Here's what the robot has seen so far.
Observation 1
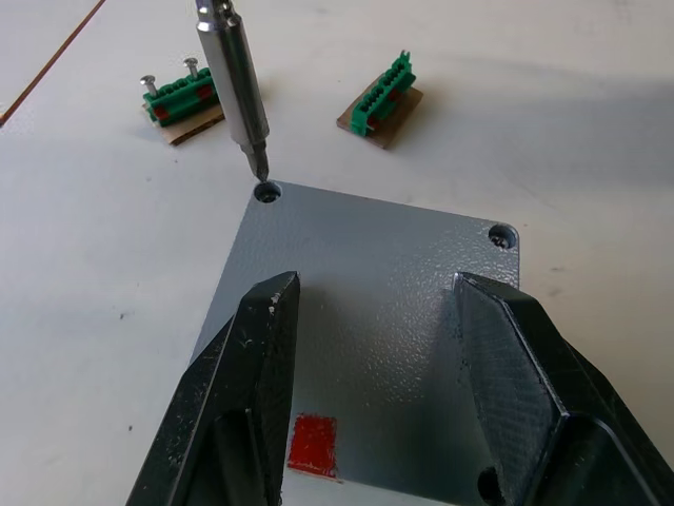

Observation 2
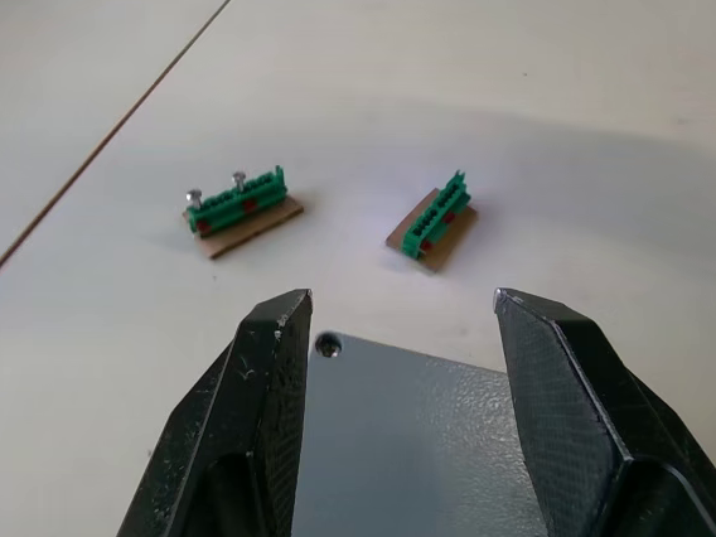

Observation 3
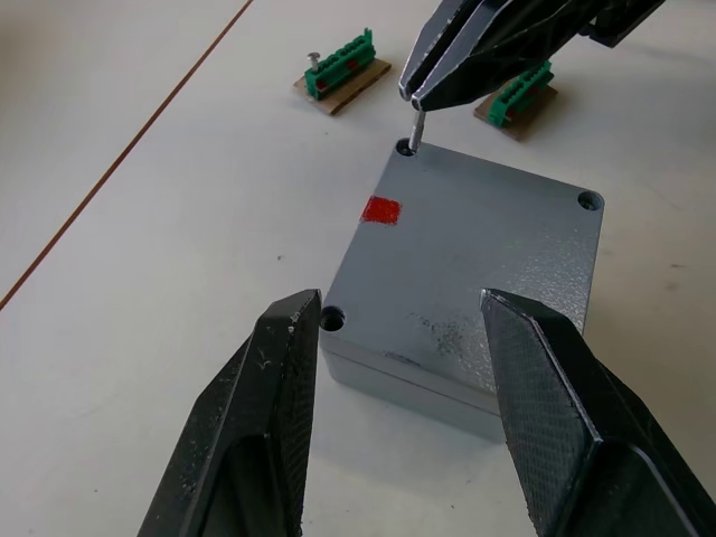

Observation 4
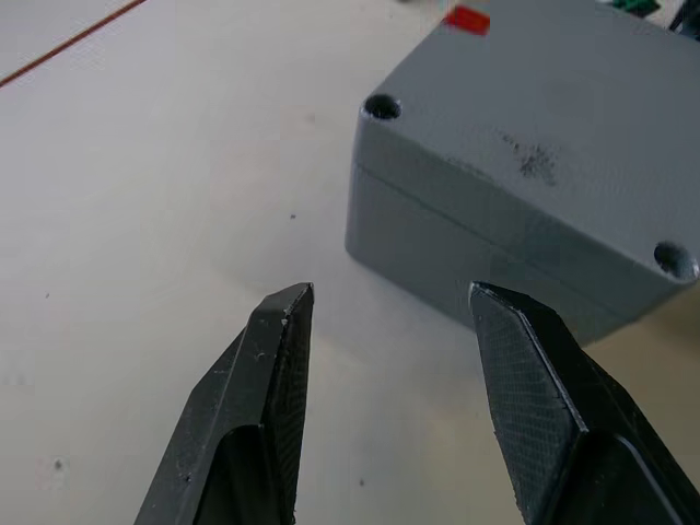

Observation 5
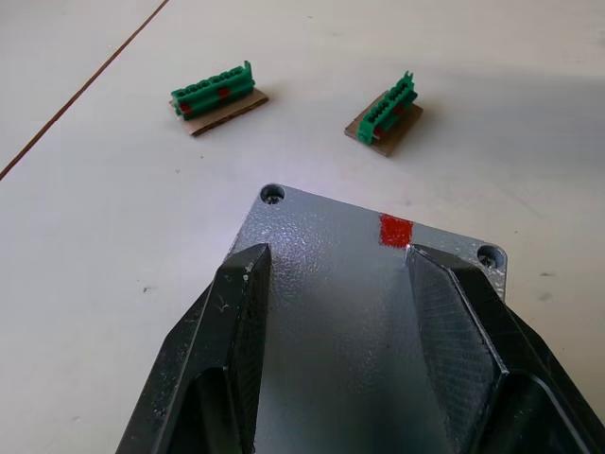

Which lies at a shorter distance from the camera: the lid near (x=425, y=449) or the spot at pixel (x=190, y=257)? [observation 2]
the lid near (x=425, y=449)
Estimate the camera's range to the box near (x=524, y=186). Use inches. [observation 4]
3.3 inches
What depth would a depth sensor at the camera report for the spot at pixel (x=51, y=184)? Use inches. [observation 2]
9.7 inches
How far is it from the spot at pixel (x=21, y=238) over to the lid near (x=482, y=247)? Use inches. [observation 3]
8.1 inches
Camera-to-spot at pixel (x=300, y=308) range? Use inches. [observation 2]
3.5 inches
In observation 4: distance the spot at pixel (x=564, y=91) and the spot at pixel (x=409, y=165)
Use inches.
1.7 inches
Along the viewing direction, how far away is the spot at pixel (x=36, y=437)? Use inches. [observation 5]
4.9 inches
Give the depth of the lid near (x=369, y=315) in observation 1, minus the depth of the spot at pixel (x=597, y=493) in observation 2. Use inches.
1.3 inches
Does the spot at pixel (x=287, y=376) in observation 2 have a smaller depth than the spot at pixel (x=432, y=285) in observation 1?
yes
